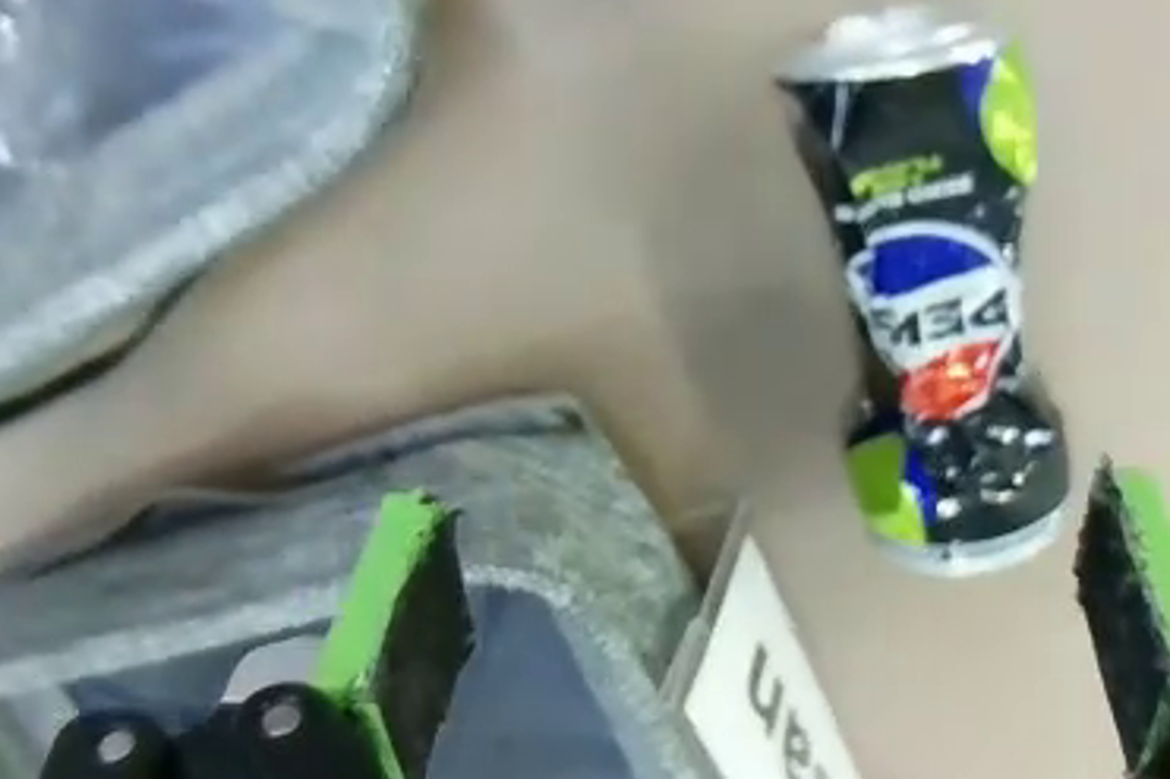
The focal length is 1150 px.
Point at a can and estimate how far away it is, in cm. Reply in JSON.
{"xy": [912, 111], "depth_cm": 24.0}
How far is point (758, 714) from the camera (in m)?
0.282
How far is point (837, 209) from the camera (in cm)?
25.3
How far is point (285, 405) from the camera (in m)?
0.294
